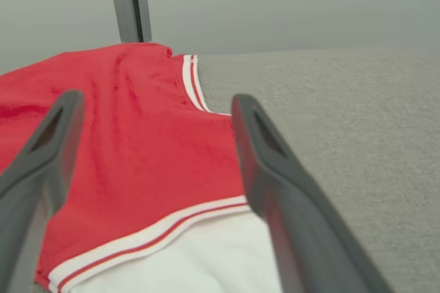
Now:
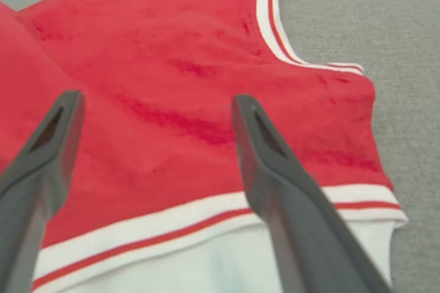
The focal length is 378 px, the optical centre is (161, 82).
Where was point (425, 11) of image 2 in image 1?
[294, 78]
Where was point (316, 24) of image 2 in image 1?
[220, 88]
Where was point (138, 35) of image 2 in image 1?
[91, 96]
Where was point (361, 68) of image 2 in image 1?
hidden
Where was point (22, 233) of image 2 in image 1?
on the gripper
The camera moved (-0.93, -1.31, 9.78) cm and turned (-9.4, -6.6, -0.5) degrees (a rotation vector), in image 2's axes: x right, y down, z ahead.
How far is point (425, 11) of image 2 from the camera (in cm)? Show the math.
Same point in image 1: (294, 78)
Lens distortion: too large to triangulate
Depth by eye: about 26.8 cm
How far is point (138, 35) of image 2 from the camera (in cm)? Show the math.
Same point in image 1: (91, 96)
Lens distortion: small
Corrected for the turn = (91, 96) rotated by (9.4, 6.6, 0.5) degrees = (135, 33)
Parallax in x = 135 - 138 = -3 px, too small to triangulate
Depth by eye: about 25.4 cm
